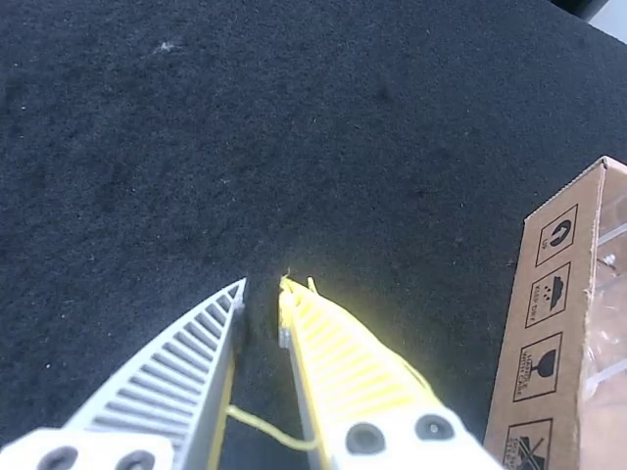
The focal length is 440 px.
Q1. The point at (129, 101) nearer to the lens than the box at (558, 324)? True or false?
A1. False.

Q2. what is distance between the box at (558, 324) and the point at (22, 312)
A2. It comes to 18.8cm.

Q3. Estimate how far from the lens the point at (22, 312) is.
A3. Somewhere near 15.8cm.

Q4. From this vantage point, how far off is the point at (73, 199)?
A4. 18.3cm, roughly.

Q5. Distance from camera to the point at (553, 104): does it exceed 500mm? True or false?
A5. False.

